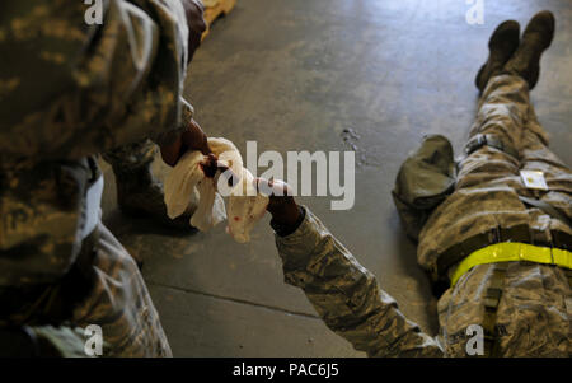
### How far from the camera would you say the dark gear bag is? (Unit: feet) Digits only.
6.2

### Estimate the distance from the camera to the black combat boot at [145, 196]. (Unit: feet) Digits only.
6.4

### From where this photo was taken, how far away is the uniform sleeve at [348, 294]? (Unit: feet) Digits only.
4.5

